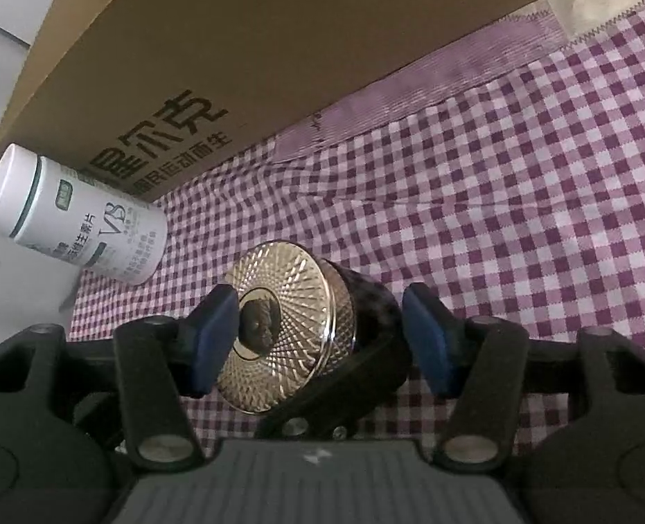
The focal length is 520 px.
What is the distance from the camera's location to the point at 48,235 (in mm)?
261

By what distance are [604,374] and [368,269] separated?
142 millimetres

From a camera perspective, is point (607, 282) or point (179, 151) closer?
point (607, 282)

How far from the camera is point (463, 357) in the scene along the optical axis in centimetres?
9.7

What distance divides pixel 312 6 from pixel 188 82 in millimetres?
75

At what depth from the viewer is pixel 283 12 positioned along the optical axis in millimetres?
192

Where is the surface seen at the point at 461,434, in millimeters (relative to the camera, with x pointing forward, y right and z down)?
(65, 18, 23)

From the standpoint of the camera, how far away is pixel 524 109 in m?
0.178

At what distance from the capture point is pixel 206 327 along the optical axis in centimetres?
10.8

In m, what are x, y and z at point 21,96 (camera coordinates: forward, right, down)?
(0.305, -0.211, -0.108)

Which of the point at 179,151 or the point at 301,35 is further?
the point at 179,151

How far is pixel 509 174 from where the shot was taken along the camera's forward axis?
176 mm

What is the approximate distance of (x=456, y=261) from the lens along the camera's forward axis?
0.182 meters

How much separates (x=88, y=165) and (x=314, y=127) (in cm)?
14.8

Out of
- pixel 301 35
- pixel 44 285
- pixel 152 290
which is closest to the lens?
pixel 301 35

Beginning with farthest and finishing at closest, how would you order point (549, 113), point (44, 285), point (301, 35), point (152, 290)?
1. point (44, 285)
2. point (152, 290)
3. point (301, 35)
4. point (549, 113)

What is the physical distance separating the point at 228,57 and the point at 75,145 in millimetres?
122

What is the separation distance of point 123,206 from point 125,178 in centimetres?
2.9

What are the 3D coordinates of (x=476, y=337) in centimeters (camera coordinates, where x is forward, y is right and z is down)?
(10.0, 3.1, 1.6)

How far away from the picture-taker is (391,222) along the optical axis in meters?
0.206

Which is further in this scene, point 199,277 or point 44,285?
point 44,285

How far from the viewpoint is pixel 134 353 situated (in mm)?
86
